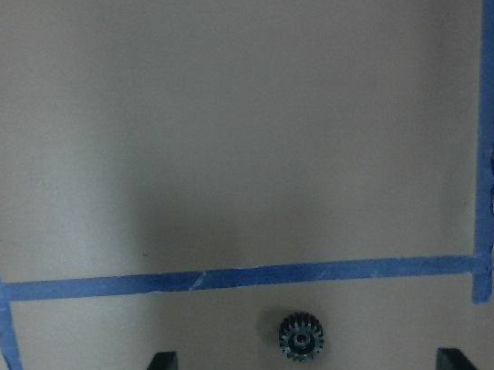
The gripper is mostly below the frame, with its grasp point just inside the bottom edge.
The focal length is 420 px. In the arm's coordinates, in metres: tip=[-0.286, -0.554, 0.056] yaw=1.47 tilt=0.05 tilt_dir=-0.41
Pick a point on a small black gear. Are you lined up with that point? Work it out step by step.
Small black gear: pixel (300, 331)
Going straight down, the gripper lands at: (298, 305)
Offset right in the picture ≈ 0.000 m
Offset up in the picture ≈ -0.012 m
Picture right, in the arm's axes = (cos(yaw), sin(yaw)) = (cos(1.47), sin(1.47)) = (0.101, 0.995)
Picture up, in the arm's axes = (-sin(yaw), cos(yaw)) = (-0.995, 0.101)
Move = offset right × picture right + offset up × picture up = 0.000 × (0.101, 0.995) + (-0.012) × (-0.995, 0.101) = (0.012, -0.001) m
New position = tip + move = (-0.286, -0.554) + (0.012, -0.001) = (-0.274, -0.555) m
Distance to move = √(0.012² + (-0.001)²) = 0.012 m
Lined up (within 0.02 m)? 0.012 < 0.02, so yes
